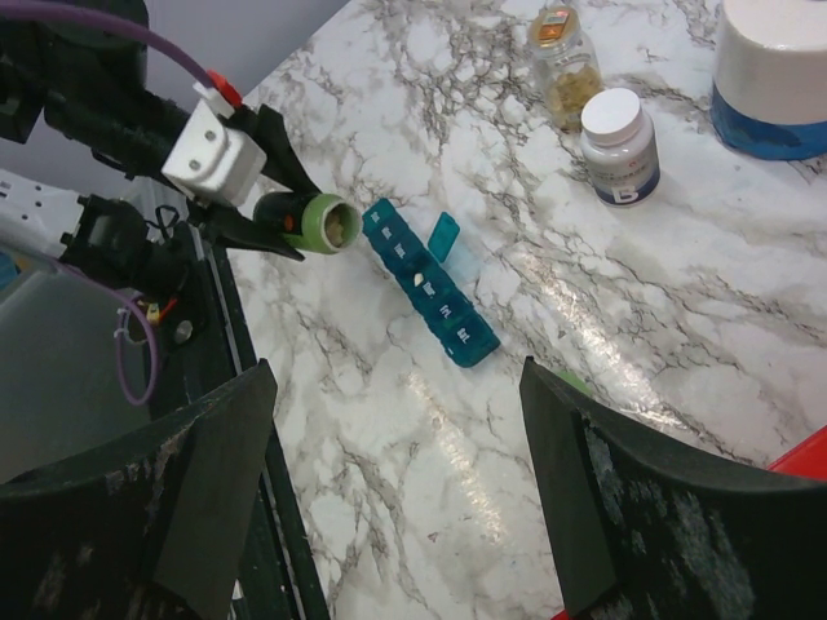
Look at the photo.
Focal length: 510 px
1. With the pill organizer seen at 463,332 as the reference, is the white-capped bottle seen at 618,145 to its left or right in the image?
right
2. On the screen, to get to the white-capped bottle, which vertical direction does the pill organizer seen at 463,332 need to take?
up
